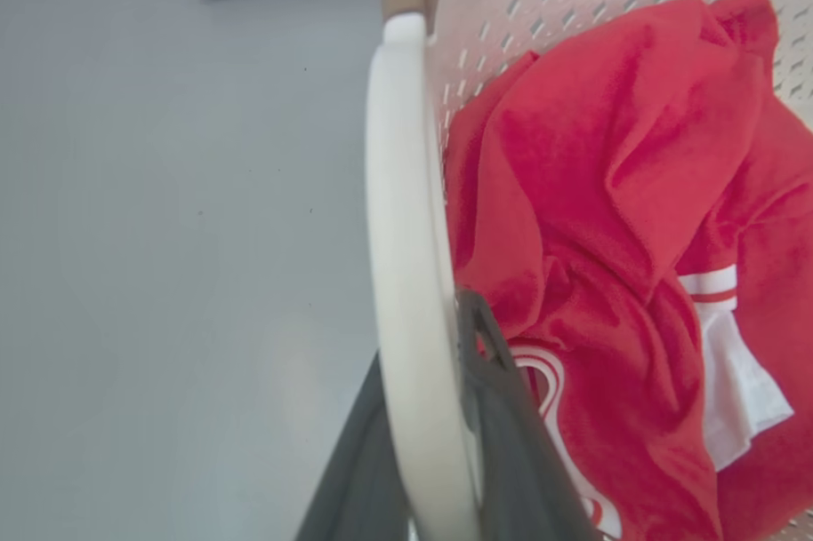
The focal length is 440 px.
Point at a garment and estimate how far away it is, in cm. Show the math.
Position in the image: (655, 201)
Edges: (561, 42), (804, 507)
Span in pixels = sqrt((804 - 561)^2 + (507 - 42)^2) = 525 px
True span ≈ 19.7 cm
Distance from the camera = focal length * true span / span in pixels = 440 * 19.7 / 525 = 16.5 cm
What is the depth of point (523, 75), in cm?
16.0
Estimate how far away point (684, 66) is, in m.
0.156
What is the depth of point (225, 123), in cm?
35.8
